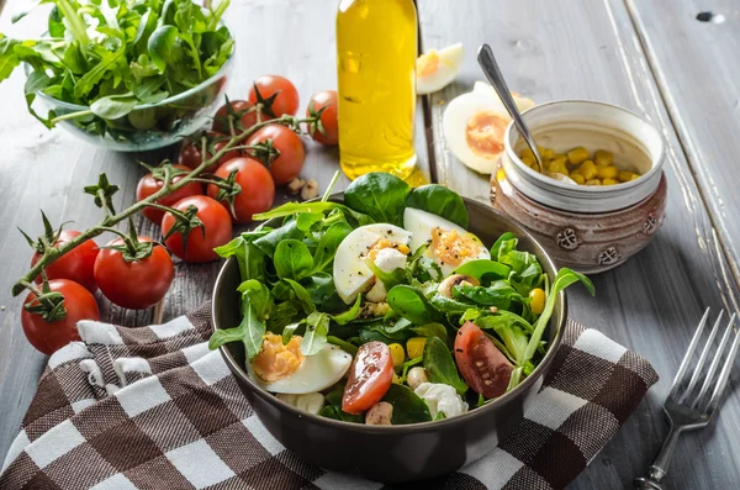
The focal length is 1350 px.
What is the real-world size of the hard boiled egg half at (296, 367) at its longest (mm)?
48 mm

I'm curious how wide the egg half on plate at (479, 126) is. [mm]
40 mm

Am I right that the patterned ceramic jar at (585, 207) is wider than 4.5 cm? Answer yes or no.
yes

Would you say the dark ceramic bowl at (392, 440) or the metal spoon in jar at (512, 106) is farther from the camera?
the metal spoon in jar

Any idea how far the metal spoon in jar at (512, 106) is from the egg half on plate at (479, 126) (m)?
0.086 m

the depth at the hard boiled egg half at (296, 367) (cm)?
64.0 cm

